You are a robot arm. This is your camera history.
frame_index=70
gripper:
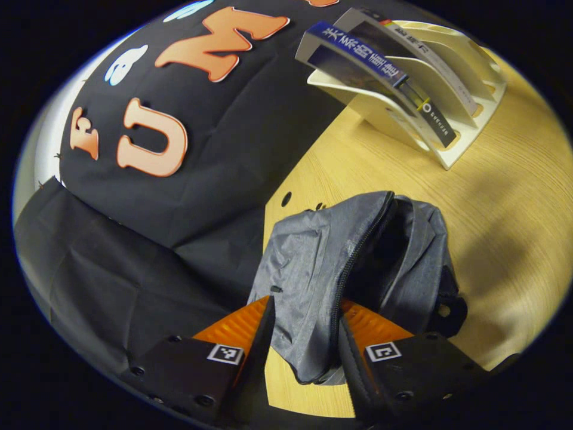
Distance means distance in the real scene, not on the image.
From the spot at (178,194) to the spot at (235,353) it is thirty inches.
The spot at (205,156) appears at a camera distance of twenty-four inches.
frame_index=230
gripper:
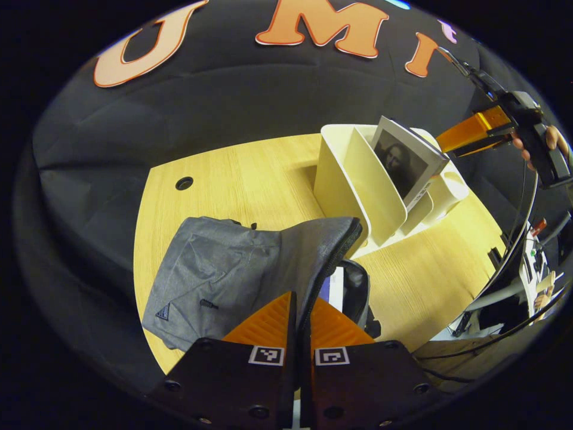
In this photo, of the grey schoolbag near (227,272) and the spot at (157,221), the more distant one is the spot at (157,221).
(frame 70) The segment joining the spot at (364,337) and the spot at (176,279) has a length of thirty-four inches.
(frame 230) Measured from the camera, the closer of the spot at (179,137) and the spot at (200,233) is the spot at (200,233).
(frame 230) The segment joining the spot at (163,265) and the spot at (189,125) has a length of seventeen inches.
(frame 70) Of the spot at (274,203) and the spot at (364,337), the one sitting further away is the spot at (274,203).
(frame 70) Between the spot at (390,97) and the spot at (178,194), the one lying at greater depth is the spot at (178,194).
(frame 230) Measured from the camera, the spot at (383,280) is thirteen inches away.
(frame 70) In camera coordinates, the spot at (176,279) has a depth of twenty-seven inches.
